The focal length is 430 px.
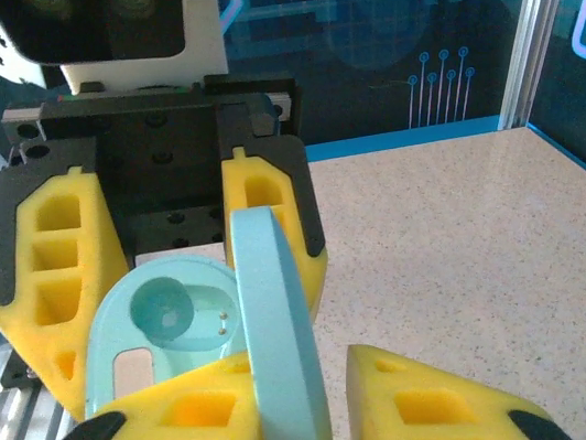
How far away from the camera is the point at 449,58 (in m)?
0.755

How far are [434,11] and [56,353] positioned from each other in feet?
2.511

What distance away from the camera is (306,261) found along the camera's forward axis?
0.118m

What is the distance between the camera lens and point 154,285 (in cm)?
10.7

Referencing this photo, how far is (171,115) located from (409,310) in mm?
404

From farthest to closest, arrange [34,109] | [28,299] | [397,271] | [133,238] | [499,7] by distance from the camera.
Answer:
1. [499,7]
2. [397,271]
3. [133,238]
4. [34,109]
5. [28,299]

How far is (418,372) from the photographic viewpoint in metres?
0.075

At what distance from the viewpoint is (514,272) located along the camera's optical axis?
0.505m

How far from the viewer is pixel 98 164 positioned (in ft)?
0.429

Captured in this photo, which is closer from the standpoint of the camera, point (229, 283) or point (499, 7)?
point (229, 283)

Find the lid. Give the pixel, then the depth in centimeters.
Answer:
[279, 345], 6.8 centimeters

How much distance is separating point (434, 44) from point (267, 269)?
774 mm

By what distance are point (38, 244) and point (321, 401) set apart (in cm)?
8.3

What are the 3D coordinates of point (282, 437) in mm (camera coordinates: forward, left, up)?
(66, 2, -33)

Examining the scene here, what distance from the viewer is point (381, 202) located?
63.9 centimetres

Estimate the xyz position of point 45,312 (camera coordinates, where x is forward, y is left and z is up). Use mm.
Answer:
(108, 61, -23)

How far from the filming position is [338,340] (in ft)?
1.503

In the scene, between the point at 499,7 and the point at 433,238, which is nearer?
the point at 433,238
